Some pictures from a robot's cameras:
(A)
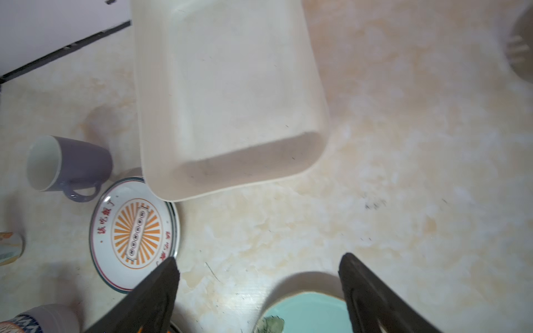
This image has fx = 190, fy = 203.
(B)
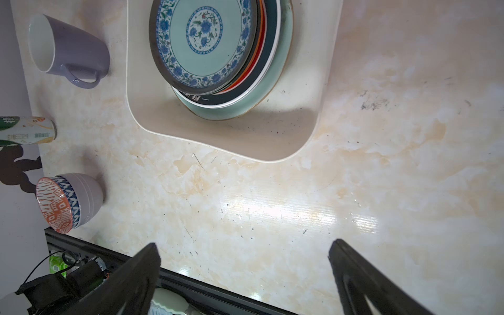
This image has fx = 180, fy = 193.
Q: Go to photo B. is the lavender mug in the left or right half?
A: Left
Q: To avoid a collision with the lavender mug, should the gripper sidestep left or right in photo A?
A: Right
